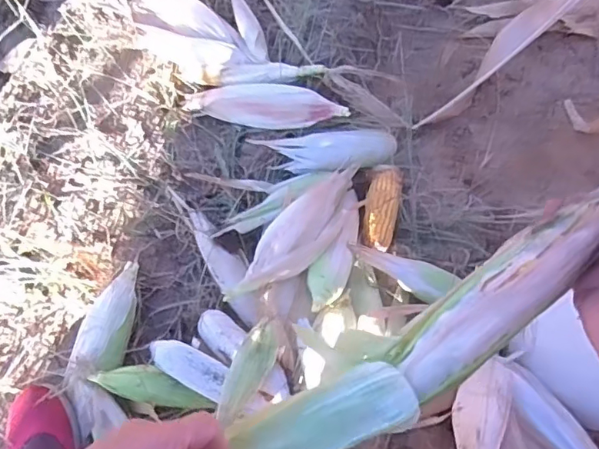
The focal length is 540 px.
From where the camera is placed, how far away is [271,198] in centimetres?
85.2

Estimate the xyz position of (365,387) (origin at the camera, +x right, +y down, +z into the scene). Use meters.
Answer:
(0.046, 0.114, 0.376)

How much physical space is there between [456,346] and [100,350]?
0.529 m

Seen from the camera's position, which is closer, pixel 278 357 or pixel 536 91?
pixel 278 357

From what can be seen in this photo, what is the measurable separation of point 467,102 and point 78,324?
0.773 meters

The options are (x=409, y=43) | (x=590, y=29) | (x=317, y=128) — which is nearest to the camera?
(x=317, y=128)

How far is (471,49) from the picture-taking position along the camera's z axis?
1.057 meters

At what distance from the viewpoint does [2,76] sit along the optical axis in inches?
38.69

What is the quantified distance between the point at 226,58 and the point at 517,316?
720mm

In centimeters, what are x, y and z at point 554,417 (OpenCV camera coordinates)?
(33.1, 25.2, 71.4)

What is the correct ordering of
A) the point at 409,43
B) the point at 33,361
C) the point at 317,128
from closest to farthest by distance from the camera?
the point at 33,361 → the point at 317,128 → the point at 409,43

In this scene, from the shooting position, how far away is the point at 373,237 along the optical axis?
2.804ft

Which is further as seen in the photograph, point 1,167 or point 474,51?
point 474,51

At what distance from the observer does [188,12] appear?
37.15 inches

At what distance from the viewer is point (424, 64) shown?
1.083 metres

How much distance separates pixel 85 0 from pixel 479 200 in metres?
0.846

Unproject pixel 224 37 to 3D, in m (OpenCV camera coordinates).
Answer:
(-0.132, -0.330, 0.939)

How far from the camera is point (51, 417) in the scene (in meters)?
0.723

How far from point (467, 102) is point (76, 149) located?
70.0cm

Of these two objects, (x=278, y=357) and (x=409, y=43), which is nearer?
(x=278, y=357)

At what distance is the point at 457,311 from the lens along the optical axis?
0.386m

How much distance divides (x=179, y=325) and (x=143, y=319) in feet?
0.190

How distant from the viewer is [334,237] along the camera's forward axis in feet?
2.640
